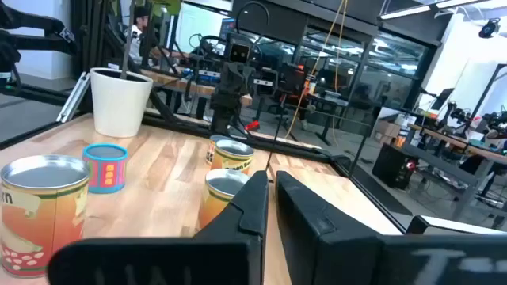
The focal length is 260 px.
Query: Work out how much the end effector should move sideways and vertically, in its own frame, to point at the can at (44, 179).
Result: It's 20.1 centimeters left and 5.9 centimeters down.
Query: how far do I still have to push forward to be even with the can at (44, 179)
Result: Close to 11.3 centimeters.
